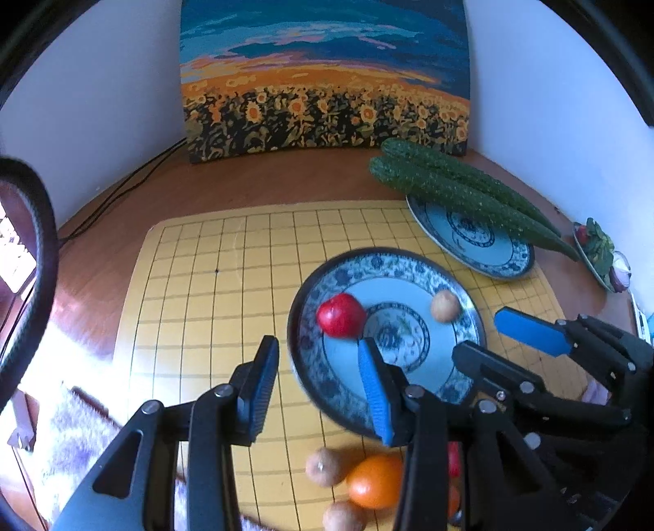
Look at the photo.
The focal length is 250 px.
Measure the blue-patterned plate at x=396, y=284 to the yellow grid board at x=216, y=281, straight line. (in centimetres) 15 cm
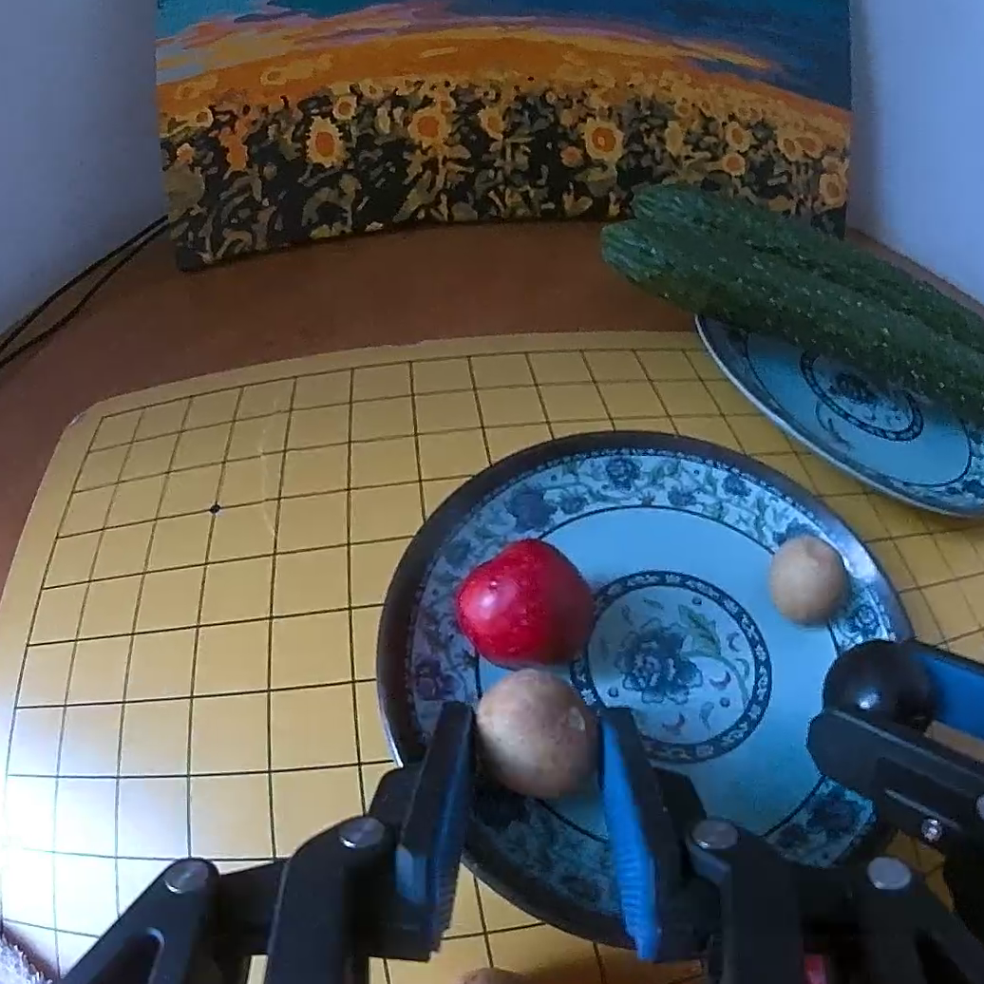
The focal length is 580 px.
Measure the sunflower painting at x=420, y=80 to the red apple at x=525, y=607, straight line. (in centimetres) 33 cm
